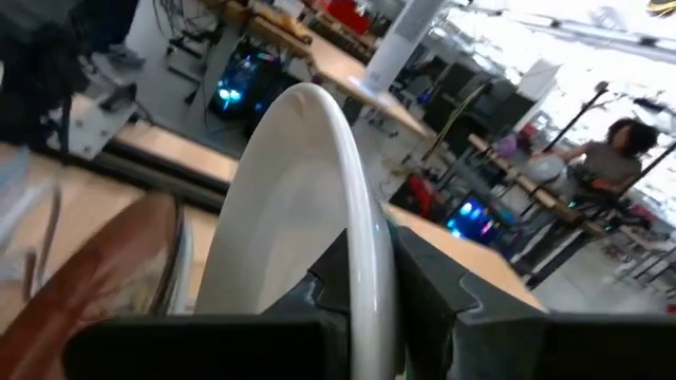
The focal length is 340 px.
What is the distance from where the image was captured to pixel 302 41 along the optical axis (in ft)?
6.924

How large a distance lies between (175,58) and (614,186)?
153.71 inches

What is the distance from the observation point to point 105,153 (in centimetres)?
49.4

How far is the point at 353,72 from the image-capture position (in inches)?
90.93

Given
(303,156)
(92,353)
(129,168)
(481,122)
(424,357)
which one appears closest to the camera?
(92,353)

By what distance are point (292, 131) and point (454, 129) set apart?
3654 millimetres

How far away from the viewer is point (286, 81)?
2618 millimetres

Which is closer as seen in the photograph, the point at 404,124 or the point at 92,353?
the point at 92,353

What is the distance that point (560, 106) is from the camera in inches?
144.83

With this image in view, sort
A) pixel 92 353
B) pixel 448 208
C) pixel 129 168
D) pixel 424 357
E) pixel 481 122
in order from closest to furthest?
pixel 92 353 → pixel 424 357 → pixel 129 168 → pixel 448 208 → pixel 481 122

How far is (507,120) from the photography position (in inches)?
131.05

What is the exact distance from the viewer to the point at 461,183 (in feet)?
10.758

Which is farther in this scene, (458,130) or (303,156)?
(458,130)

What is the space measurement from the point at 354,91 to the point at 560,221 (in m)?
2.075

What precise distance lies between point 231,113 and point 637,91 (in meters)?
3.955

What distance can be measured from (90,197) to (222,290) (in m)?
0.322

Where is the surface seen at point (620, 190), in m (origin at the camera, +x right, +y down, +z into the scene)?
(2.332, -0.004, 2.791)

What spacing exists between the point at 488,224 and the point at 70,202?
2735 millimetres

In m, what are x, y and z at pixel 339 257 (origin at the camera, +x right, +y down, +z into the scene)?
(0.001, 0.016, 0.082)

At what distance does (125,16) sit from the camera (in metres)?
2.349

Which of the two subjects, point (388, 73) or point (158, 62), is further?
point (158, 62)

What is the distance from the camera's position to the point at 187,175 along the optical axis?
1.791 feet

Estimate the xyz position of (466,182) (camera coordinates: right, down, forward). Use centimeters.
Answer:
(123.9, -8.5, 327.2)
